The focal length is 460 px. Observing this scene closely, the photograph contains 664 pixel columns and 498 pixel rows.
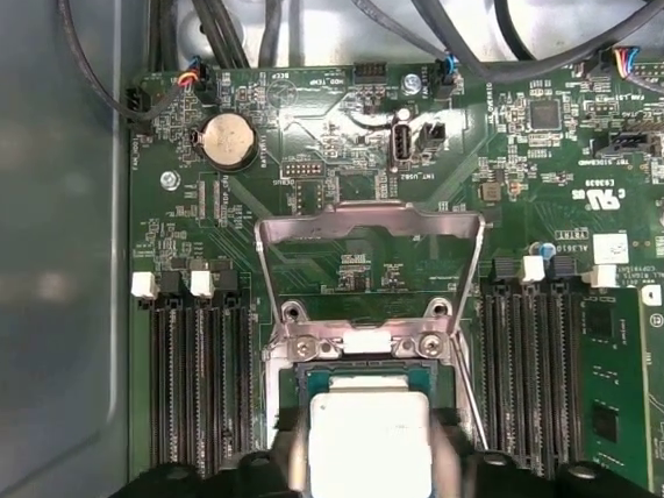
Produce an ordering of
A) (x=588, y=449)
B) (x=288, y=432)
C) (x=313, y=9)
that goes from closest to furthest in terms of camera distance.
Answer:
(x=288, y=432) → (x=588, y=449) → (x=313, y=9)

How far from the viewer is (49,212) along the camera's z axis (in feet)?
0.44

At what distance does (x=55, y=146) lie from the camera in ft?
0.45

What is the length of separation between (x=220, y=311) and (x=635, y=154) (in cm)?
17.0

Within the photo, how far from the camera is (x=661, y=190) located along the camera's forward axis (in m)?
0.17

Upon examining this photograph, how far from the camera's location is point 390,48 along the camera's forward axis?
0.633 ft

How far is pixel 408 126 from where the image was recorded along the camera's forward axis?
0.16 meters

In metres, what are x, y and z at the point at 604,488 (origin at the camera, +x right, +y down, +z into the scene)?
(0.057, 0.050, 0.095)

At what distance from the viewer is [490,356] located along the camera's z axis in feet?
0.56

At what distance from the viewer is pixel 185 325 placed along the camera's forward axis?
0.566 feet

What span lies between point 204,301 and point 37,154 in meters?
0.07

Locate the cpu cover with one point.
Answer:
(368,221)

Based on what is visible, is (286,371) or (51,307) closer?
(51,307)

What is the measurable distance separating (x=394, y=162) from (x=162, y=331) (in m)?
0.11

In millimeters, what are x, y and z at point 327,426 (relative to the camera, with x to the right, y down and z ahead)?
(-2, 63, 163)

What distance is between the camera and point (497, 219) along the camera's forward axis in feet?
0.57

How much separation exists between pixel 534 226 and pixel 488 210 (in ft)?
0.06

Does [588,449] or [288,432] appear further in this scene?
[588,449]

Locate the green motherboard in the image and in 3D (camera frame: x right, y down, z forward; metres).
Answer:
(530, 171), at (0.077, -0.030, 0.176)
